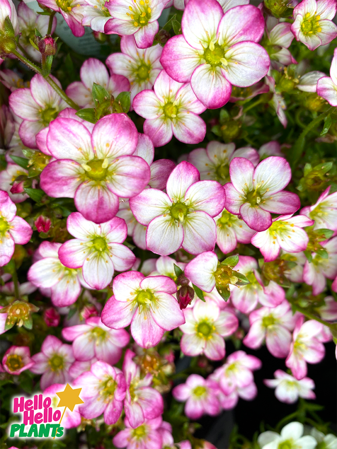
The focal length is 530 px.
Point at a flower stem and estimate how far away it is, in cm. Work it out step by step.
Location: (48, 80)
Opposite edges: (14, 50), (79, 109)
Apparent size = sqrt((79 - 14)^2 + (109 - 50)^2) = 88 px
Real size: about 1.6 cm
Depth = focal length * real size / apparent size = 530 * 1.6 / 88 = 9.6 cm
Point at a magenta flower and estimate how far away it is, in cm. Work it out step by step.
Location: (94, 165)
Opposite edges: (47, 144), (145, 185)
Apparent size = sqrt((145 - 47)^2 + (185 - 144)^2) = 106 px
Real size: about 1.8 cm
Depth = focal length * real size / apparent size = 530 * 1.8 / 106 = 9.0 cm
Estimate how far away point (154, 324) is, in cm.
10.1
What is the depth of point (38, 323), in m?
0.12
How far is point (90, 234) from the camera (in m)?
0.10
